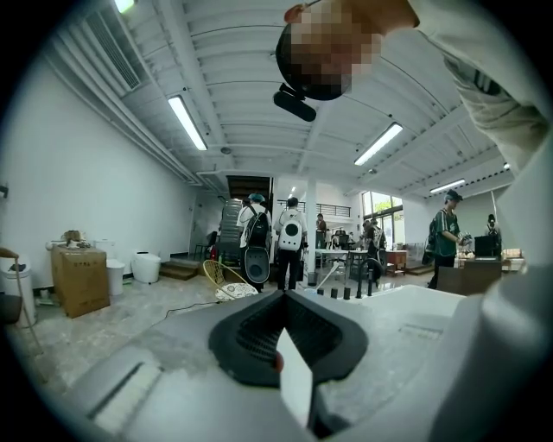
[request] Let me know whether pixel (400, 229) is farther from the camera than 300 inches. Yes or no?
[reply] no
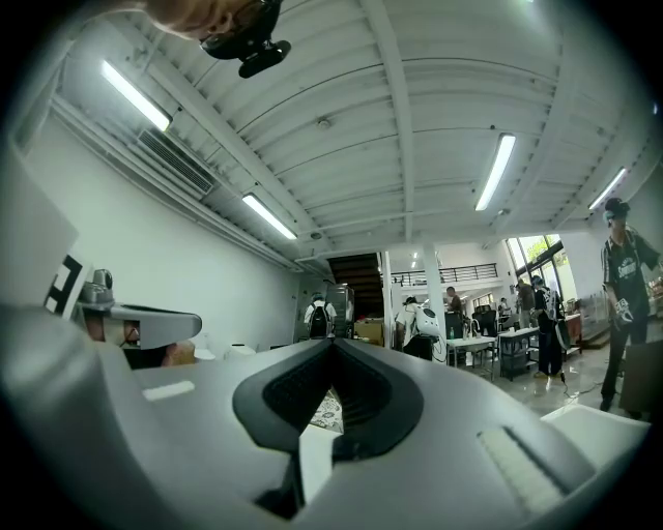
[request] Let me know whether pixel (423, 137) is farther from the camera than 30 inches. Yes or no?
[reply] yes
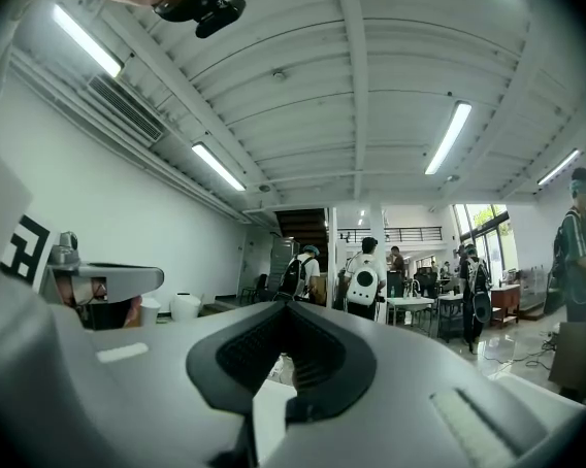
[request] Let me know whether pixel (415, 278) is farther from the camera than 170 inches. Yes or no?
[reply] no
